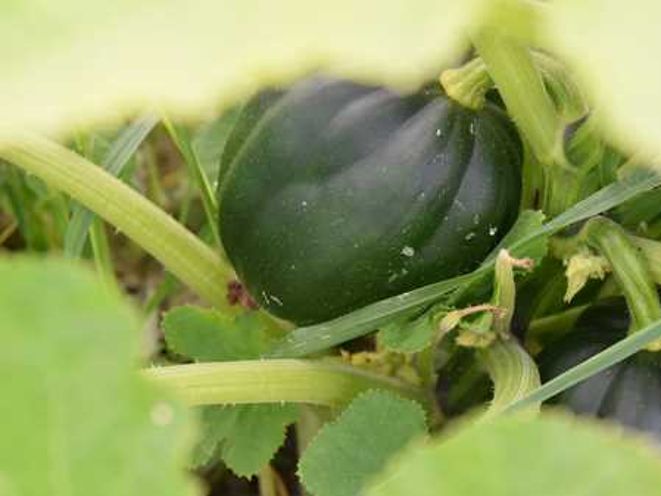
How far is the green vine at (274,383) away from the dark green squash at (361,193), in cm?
roughly 9.3 cm
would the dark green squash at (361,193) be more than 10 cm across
Yes
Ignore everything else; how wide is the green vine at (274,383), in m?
roughly 0.018 m
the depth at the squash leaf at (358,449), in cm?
The depth is 78.9 cm.
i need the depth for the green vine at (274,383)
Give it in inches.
About 32.7 in from the camera.
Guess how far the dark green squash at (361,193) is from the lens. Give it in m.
Close to 0.820 m.
